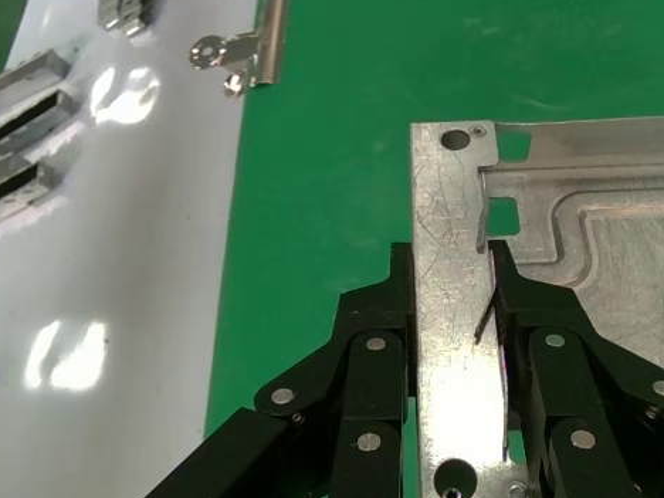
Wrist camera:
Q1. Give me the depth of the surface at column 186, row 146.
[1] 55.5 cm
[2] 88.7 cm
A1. 1

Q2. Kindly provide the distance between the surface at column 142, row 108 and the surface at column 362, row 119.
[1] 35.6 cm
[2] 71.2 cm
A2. 1

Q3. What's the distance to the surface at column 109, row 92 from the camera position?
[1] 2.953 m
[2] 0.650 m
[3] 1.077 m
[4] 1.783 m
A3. 2

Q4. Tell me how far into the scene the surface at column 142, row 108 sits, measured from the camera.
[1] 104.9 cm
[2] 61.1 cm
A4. 2

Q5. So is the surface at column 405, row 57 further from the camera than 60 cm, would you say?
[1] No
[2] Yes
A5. 1

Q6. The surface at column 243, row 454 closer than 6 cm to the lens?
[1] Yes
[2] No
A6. 2

